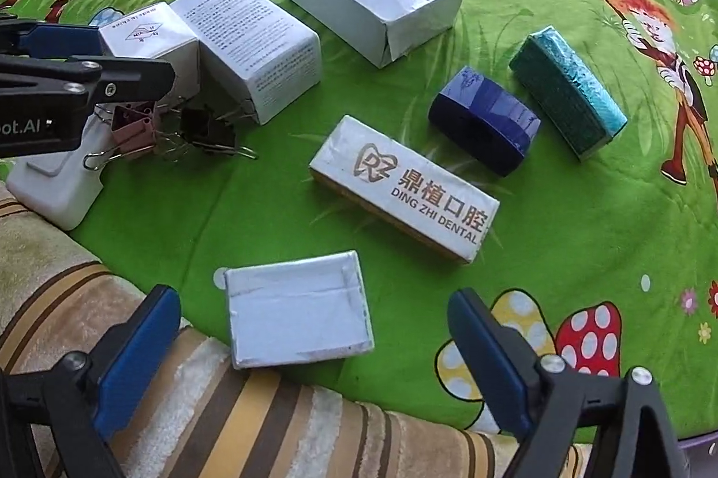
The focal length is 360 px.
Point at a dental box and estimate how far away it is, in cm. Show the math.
Location: (404, 189)
Opposite edges: (386, 221), (424, 156)
Apparent span = sqrt((424 - 386)^2 + (221 - 156)^2) = 75 px
True span ≈ 3.2 cm
Distance = focal length * true span / apparent span = 360 * 3.2 / 75 = 15.4 cm
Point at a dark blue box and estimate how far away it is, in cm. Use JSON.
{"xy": [482, 120], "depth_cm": 14.1}
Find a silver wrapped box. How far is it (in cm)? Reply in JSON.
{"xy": [298, 311], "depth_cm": 10.5}
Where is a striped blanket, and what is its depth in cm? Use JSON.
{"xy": [251, 435], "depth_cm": 9.1}
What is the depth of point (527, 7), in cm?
20.0
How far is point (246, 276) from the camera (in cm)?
11.0
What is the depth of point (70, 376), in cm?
6.1
